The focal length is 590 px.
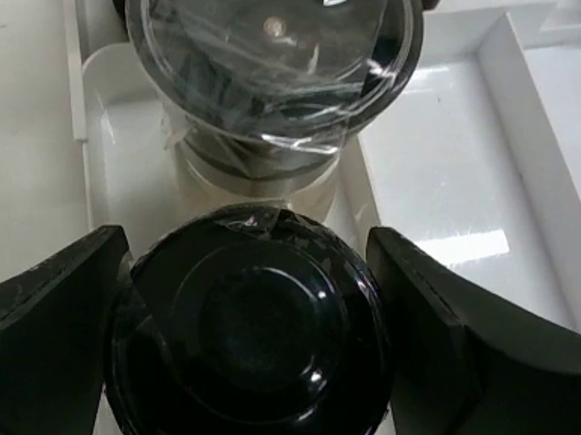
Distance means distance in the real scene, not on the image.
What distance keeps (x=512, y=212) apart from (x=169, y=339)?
0.20m

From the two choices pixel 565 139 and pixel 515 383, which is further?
pixel 565 139

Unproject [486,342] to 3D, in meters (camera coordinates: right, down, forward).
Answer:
(0.025, 0.016, 0.078)

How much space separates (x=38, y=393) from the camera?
9.4cm

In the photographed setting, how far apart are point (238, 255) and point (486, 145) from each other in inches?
7.47

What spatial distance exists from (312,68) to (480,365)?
6.4cm

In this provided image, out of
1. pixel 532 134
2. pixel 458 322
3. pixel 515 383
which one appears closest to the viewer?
pixel 515 383

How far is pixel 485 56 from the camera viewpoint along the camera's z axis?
0.27m

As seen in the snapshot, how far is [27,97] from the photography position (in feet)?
0.82

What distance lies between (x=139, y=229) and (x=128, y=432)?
140mm

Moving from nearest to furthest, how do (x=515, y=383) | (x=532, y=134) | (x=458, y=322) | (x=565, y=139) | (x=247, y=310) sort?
(x=515, y=383) → (x=458, y=322) → (x=247, y=310) → (x=532, y=134) → (x=565, y=139)

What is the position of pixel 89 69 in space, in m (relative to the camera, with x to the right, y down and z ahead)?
(-0.077, -0.057, 0.219)

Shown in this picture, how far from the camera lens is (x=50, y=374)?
9.9cm

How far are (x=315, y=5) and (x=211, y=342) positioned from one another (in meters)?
0.07

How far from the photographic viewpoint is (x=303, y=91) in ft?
0.37

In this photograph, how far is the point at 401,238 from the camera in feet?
0.44

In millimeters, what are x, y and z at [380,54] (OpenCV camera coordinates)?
(18, -33, 118)

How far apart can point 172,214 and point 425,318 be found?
15.7cm

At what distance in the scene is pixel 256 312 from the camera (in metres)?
0.11

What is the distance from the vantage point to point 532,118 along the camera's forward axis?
0.25m

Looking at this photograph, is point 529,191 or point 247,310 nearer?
point 247,310

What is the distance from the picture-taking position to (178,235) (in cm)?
11.4

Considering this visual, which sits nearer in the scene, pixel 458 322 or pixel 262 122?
pixel 458 322
